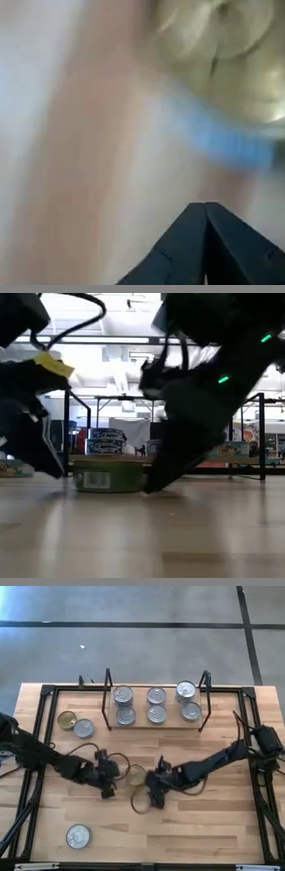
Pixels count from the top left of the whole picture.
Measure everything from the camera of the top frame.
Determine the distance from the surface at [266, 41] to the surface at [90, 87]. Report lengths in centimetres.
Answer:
7.1 centimetres.
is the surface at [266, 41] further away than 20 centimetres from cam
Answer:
Nope.
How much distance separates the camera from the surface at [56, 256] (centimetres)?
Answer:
12.9 centimetres.
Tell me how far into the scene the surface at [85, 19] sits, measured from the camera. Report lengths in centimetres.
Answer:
16.3 centimetres.
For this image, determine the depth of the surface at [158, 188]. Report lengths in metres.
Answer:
0.129 metres.
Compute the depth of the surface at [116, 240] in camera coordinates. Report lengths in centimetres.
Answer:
12.6 centimetres.
